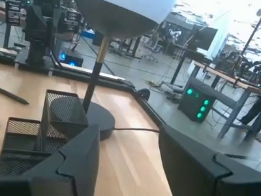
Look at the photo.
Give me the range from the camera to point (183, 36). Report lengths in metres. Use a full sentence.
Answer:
The depth of point (183, 36) is 4.698 metres.
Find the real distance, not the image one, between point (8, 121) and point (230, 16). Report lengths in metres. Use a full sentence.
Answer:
The Euclidean distance from point (8, 121) to point (230, 16) measures 4.718 metres.
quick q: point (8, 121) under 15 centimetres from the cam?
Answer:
No.
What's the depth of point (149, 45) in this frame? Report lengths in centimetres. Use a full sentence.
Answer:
Seen from the camera, point (149, 45) lies at a depth of 514.7 centimetres.
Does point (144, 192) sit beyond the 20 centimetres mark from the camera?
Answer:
Yes.
